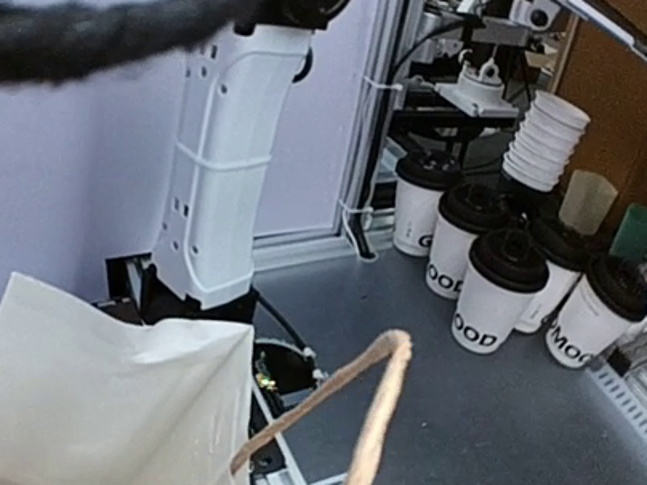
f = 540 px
<question>From the camera, how far is pixel (x=471, y=477)? A rough figure will do.</question>
<answer>~446 millimeters.</answer>
<question>Given pixel (x=215, y=197) and pixel (x=450, y=136), return the one farther from the camera.</question>
<answer>Pixel (x=450, y=136).</answer>
<question>How far away does pixel (x=569, y=402) sit from the point where this was shot? A rough figure will do.</question>
<answer>~537 millimeters.</answer>
<question>If I drew a straight line from pixel (x=625, y=26) to pixel (x=284, y=330), how long would it be? A rough figure will do.</question>
<answer>~475 millimeters.</answer>
<question>How far from the camera would you say pixel (x=213, y=196) is? A rough figure will do.</question>
<answer>~323 millimeters.</answer>
<question>What distance separates pixel (x=625, y=26) from the camera? A rough figure will do.</question>
<answer>~455 millimeters.</answer>
<question>how far away is pixel (x=284, y=330) from the camera in this shot
A rough figure will do.</question>
<answer>~562 millimeters.</answer>
<question>distance from pixel (x=215, y=197) to pixel (x=569, y=402)? A rough figure will do.</question>
<answer>~448 millimeters.</answer>
